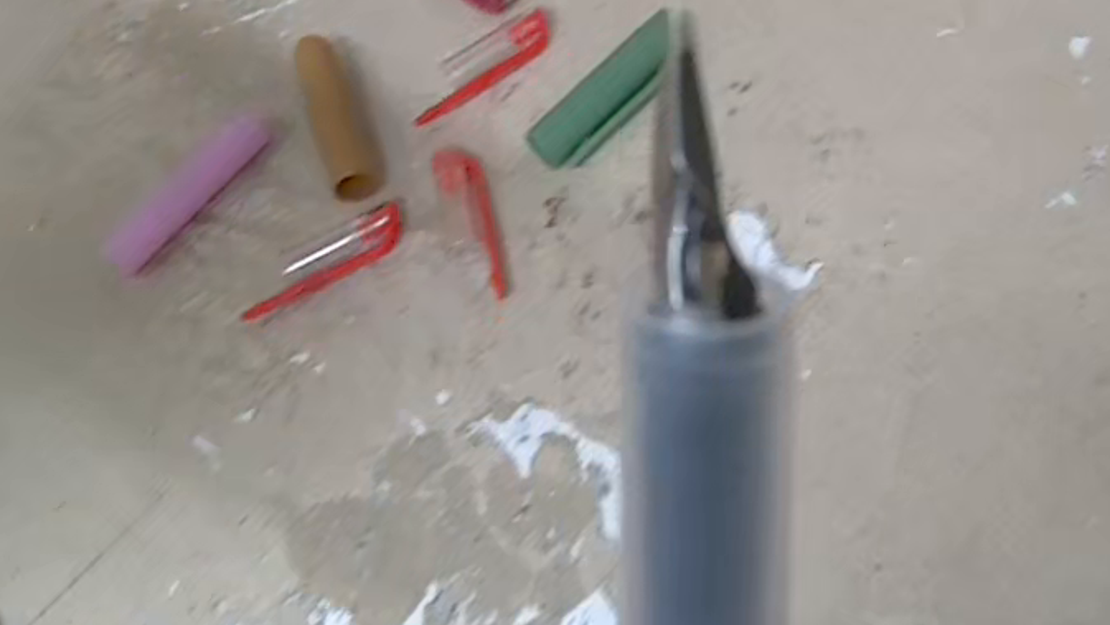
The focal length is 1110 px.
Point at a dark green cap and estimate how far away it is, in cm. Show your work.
Pixel: (599, 89)
Edges: (541, 162), (670, 40)
Span in pixels = √((670 − 541)² + (162 − 40)²) = 178 px
Physical span ≈ 5.2 cm
Distance from the camera = focal length × physical span ÷ span in pixels = 1110 × 5.2 ÷ 178 = 32.4 cm
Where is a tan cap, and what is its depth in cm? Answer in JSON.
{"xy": [337, 112], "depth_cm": 33.8}
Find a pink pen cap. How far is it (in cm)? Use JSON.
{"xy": [190, 198], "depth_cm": 33.9}
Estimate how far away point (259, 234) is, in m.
0.34
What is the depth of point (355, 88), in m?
0.36
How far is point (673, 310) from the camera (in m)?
0.06
